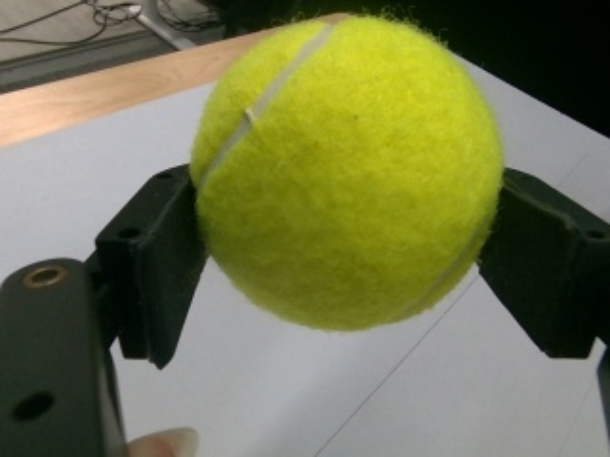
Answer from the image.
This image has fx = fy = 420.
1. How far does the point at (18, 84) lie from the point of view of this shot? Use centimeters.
About 151.2 centimeters.
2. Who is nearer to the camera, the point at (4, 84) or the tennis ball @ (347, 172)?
Going with the tennis ball @ (347, 172).
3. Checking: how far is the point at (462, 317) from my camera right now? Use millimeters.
271 millimeters, roughly.
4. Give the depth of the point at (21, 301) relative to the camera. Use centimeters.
Around 6.7 centimeters.
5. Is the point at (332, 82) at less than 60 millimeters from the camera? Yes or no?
no
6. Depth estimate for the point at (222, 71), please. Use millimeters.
It's 471 millimeters away.
